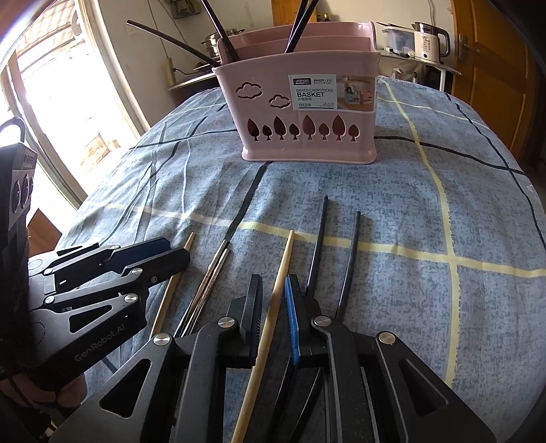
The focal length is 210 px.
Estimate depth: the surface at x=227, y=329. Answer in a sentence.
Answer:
I'd estimate 7.3 cm.
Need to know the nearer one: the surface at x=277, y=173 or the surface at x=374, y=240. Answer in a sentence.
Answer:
That would be the surface at x=374, y=240.
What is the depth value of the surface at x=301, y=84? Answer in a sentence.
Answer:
I'd say 14.0 cm.
